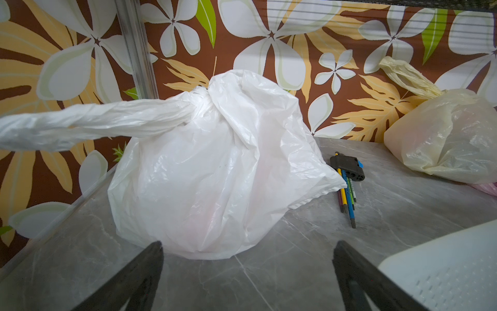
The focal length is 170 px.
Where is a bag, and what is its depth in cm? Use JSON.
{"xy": [442, 139], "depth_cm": 31.8}
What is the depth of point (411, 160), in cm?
34.7
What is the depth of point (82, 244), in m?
0.217
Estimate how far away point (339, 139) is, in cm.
48.4
